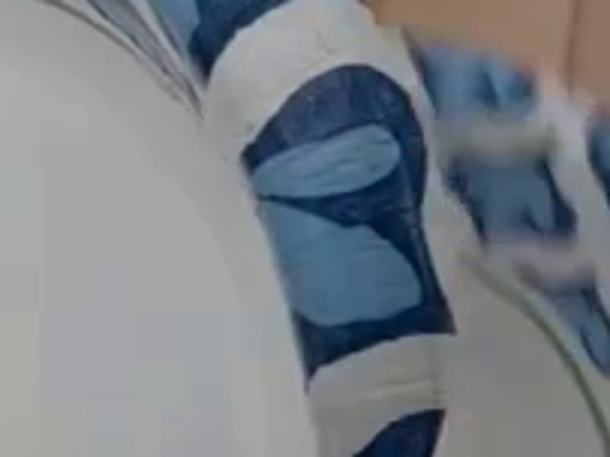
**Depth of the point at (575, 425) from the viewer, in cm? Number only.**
21.4

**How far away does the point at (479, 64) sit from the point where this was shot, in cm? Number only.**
19.3

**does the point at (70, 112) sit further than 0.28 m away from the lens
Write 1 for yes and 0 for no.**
0

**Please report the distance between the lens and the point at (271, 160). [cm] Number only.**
7.6

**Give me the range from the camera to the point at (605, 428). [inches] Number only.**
8.2

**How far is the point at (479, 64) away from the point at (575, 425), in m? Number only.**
0.081

